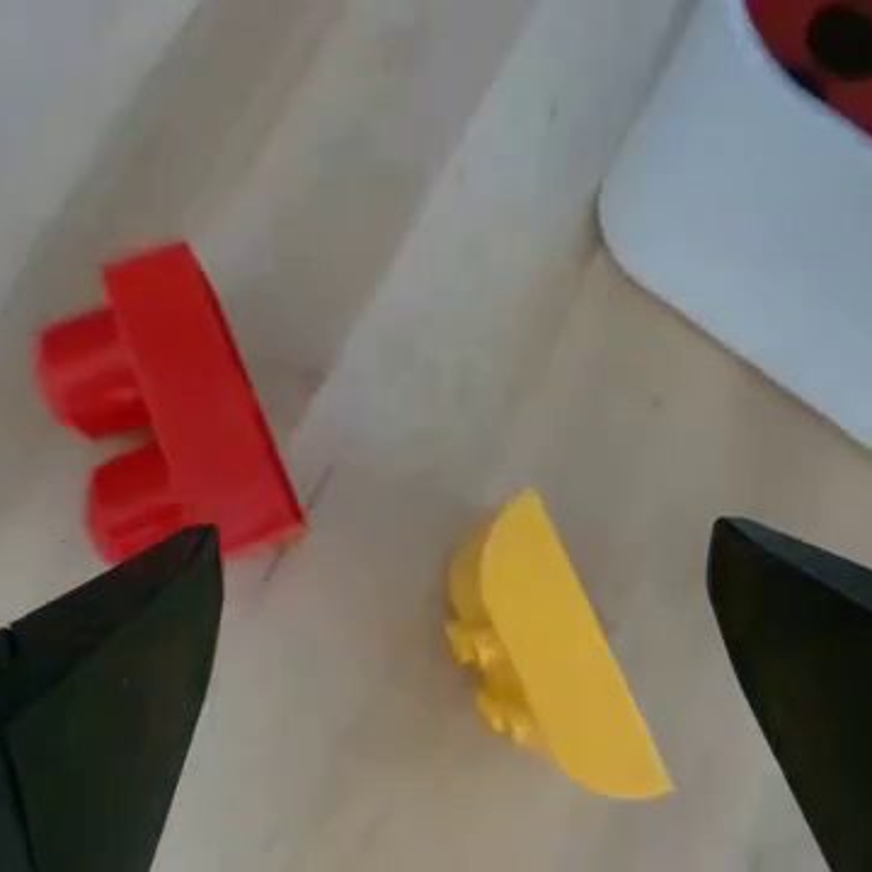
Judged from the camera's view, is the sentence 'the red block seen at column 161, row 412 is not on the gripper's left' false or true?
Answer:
false
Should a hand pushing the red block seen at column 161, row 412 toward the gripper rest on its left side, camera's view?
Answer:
yes
